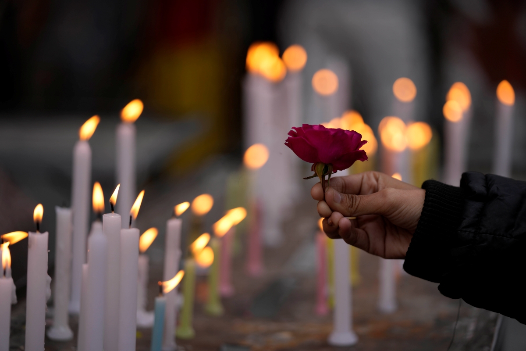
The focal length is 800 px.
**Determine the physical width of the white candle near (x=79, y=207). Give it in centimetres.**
1.8 centimetres

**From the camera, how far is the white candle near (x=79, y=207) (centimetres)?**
88.5 centimetres

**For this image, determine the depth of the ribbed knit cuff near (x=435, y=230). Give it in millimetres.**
784 millimetres

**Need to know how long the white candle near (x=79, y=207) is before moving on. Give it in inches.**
8.6 inches

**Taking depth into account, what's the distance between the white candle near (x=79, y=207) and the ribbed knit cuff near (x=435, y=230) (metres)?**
0.387 metres

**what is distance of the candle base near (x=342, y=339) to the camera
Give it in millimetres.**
879 millimetres

